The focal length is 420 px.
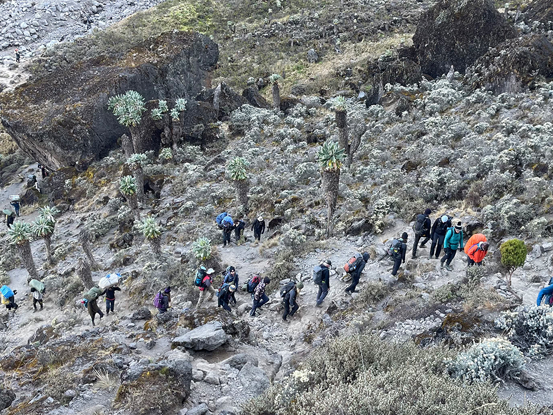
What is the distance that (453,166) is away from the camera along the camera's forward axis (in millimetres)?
20302

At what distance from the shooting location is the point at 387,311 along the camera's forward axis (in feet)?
38.3

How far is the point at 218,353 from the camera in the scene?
36.0 ft

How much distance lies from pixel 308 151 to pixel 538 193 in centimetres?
1537

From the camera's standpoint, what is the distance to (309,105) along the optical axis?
36778 millimetres

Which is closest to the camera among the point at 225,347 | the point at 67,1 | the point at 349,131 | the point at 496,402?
the point at 496,402

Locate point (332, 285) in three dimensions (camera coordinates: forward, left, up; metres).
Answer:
(14.84, -1.96, -2.76)

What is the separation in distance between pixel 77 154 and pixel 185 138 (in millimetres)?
9236

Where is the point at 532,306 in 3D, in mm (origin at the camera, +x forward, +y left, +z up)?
(8879, -5335, -2063)

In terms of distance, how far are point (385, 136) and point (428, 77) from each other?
1224 cm

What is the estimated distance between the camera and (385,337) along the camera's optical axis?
989 cm

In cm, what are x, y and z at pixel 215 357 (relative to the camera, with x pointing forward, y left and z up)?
(1077, 159, -387)

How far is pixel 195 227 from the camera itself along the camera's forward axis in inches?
914

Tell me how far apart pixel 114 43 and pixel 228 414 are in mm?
63215

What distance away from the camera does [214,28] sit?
59912 mm

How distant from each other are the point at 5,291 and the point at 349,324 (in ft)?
54.7

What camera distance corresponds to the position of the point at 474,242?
12117 millimetres

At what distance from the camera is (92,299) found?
15590 mm

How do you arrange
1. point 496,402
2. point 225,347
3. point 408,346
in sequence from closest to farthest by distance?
point 496,402, point 408,346, point 225,347

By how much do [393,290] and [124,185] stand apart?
17.7 m

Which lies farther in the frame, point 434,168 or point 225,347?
point 434,168

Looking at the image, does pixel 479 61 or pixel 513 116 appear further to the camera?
pixel 479 61

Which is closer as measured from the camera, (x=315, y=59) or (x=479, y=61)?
(x=479, y=61)
